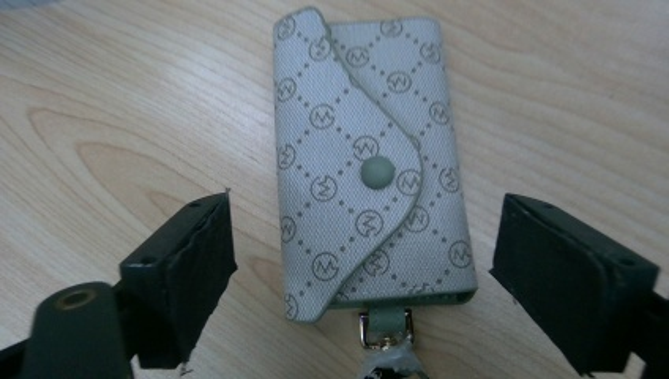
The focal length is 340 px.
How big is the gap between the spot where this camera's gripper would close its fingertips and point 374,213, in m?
0.006

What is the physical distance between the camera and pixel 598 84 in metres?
0.136

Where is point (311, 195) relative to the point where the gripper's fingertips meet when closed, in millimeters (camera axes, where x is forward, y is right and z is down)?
(-2, -16, -5)

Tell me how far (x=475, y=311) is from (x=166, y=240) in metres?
0.106

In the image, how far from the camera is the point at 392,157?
0.363 feet

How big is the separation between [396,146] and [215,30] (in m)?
0.099

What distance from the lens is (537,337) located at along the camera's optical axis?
0.393 ft

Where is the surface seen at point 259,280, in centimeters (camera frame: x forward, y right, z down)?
(12.9, -2.8, 3.4)

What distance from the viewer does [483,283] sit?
0.124 m

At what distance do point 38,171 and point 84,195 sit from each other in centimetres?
2.4

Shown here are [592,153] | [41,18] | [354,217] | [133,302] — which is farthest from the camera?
[41,18]

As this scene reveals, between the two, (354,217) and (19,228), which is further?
(19,228)

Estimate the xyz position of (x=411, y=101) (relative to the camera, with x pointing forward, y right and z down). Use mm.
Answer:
(119, 27, -30)

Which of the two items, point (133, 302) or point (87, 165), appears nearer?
point (133, 302)

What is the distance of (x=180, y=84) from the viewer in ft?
0.478

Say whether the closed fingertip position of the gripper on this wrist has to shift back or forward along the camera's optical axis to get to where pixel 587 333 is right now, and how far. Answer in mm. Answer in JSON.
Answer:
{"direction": "back", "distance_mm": 48}

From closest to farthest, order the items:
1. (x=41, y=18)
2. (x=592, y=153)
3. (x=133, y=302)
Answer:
(x=133, y=302) → (x=592, y=153) → (x=41, y=18)

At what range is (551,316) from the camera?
0.074m

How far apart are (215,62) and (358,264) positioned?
0.348ft

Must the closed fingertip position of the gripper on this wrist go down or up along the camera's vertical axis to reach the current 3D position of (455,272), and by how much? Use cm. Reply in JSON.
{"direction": "down", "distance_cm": 1.9}

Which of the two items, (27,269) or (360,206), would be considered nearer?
(360,206)

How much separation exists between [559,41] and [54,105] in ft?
0.707

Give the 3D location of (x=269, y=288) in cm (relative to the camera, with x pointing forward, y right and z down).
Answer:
(12.8, -2.4, 3.7)

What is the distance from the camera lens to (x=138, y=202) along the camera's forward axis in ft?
0.449

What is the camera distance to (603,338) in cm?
6.3

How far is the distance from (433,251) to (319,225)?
3.7cm

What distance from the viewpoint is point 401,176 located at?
0.110 meters
